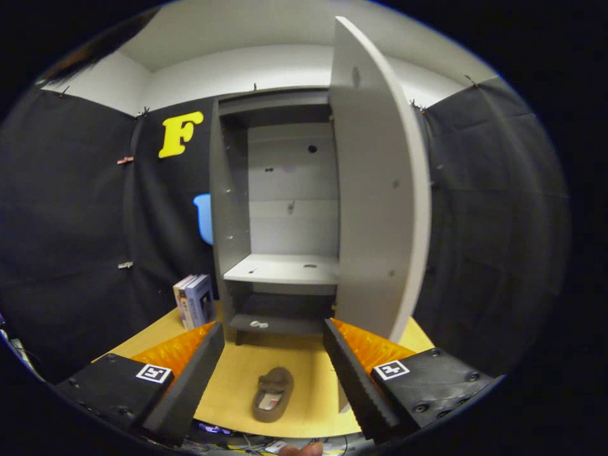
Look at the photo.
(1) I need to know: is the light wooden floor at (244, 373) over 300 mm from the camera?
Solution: Yes.
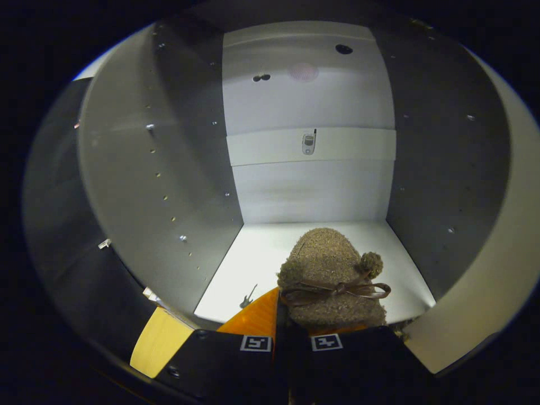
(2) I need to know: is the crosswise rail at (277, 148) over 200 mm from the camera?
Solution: Yes.
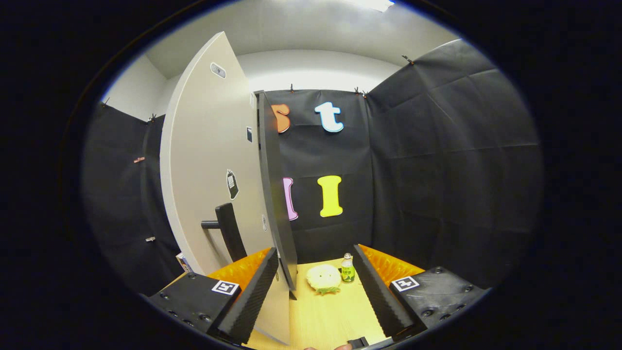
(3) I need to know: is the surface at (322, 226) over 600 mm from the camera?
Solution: Yes.
